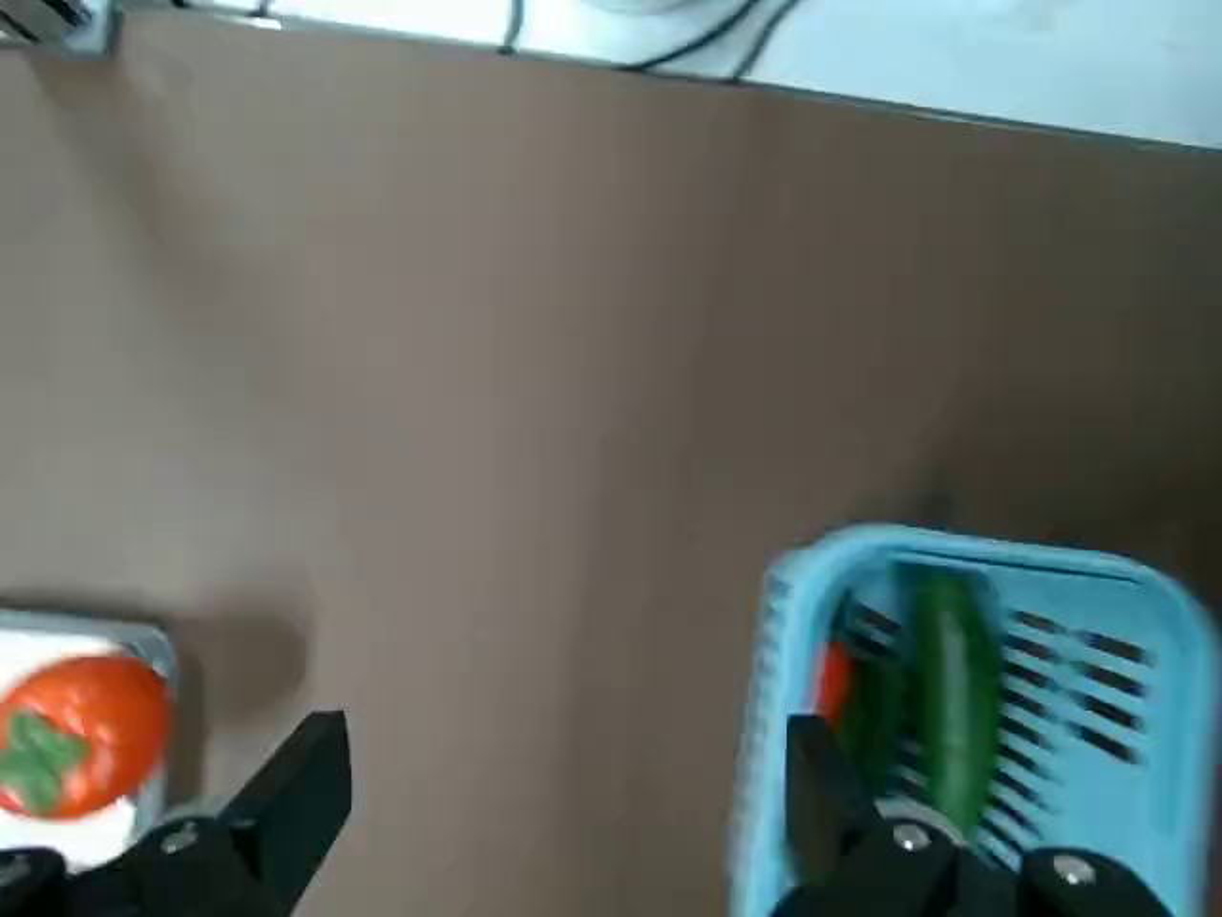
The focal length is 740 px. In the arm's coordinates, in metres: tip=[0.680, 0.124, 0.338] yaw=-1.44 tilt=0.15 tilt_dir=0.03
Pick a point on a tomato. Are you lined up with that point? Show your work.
Tomato: pixel (86, 721)
Where the gripper would land: (594, 564)
Offset right in the image ~ -0.263 m
Offset up in the image ~ -0.069 m
Image right, in the arm's axes = (cos(yaw), sin(yaw)) = (cos(-1.44), sin(-1.44)) = (0.130, -0.991)
Image up, in the arm's axes = (-sin(yaw), cos(yaw)) = (0.991, 0.130)
Move = offset right * image right + offset up * image up = -0.263 * (0.130, -0.991) + (-0.069) * (0.991, 0.130) = (-0.103, 0.252) m
New position = tip + move = (0.680, 0.124) + (-0.103, 0.252) = (0.577, 0.376) m
Distance to move = sqrt((-0.103)**2 + 0.252**2) = 0.272 m
Lined up (within 0.02 m)? 0.272 >= 0.02, so no
